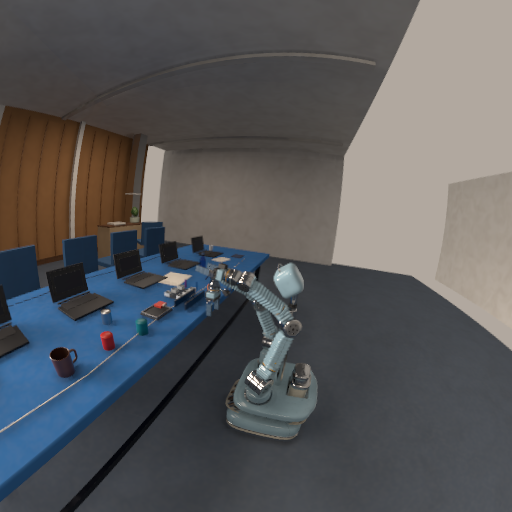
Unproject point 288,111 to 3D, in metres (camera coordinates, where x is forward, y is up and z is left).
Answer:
(3.557, 2.741, -0.616)

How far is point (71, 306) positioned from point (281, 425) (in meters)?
1.456

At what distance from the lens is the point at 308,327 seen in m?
2.688

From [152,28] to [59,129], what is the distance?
3.811 meters

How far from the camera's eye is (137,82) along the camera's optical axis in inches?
90.95

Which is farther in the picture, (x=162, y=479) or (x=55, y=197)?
(x=55, y=197)

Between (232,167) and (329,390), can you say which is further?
(232,167)

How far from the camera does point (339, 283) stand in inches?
186.33

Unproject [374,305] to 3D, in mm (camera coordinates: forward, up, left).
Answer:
(3546, -895, -2142)

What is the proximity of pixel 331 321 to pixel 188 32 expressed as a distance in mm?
4073

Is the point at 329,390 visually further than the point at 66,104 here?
No

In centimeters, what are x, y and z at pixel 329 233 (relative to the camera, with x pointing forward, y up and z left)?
(636.3, 67.3, -219.9)

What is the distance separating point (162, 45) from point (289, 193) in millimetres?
5310

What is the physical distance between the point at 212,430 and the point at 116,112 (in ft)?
18.141

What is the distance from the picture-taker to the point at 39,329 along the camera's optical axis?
0.706m

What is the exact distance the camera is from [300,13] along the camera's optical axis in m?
1.132

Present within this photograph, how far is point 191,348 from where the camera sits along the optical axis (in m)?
2.008

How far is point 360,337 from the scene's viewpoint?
2465 millimetres

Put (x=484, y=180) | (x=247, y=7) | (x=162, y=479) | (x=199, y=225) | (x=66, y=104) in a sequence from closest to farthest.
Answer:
1. (x=162, y=479)
2. (x=247, y=7)
3. (x=66, y=104)
4. (x=484, y=180)
5. (x=199, y=225)

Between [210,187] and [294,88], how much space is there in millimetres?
4819

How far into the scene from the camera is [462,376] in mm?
1437

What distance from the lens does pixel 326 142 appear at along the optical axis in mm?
4828

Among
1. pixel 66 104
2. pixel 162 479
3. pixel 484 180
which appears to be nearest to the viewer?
pixel 162 479
